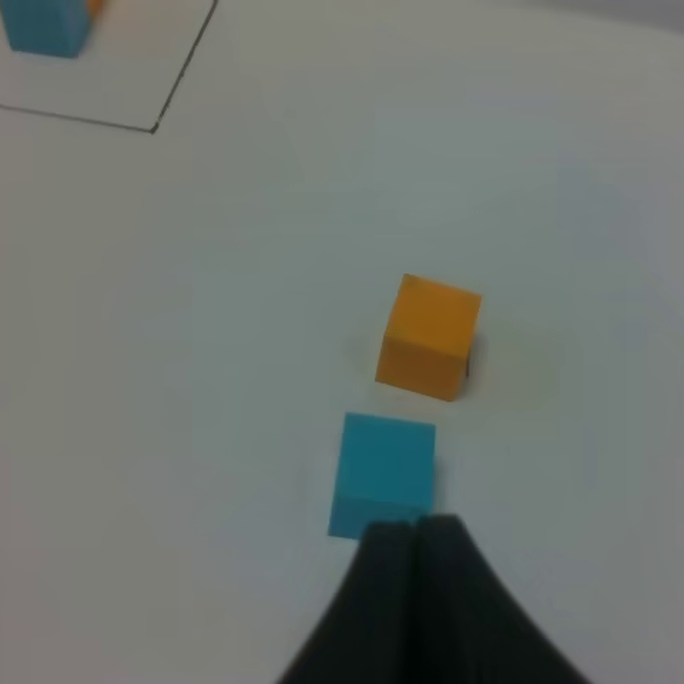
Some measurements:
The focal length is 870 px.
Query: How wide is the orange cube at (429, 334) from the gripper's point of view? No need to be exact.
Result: roughly 4 centimetres
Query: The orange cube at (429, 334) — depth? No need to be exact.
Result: roughly 40 centimetres
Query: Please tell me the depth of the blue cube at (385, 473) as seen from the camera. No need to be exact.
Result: roughly 36 centimetres
